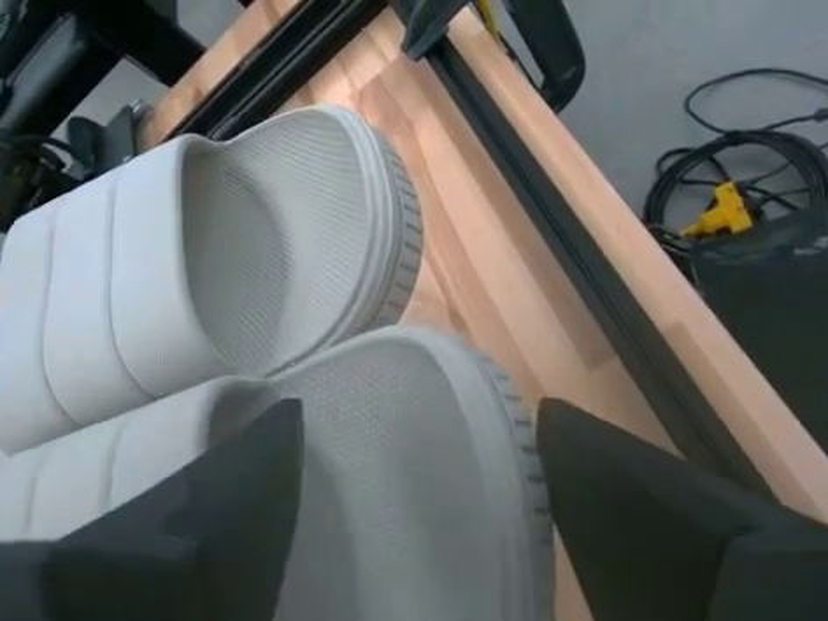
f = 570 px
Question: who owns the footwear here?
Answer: i can't tell who owns it from a photo.

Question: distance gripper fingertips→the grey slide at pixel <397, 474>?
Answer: Measured from the fingertips, the grey slide at pixel <397, 474> is 0.013 m away.

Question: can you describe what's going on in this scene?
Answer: a pair of pale slip-on slides sits on a wooden surface with black rails, and the dark fingers of a gripper reach in around the nearer one. off to the side there's a grey floor with a coiled black cable and something yellow on it. some black equipment shows in the top left corner.

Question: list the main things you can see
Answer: two pale slides, dark gripper fingers, a wooden surface, black rails, a coiled black cable, a yellow item

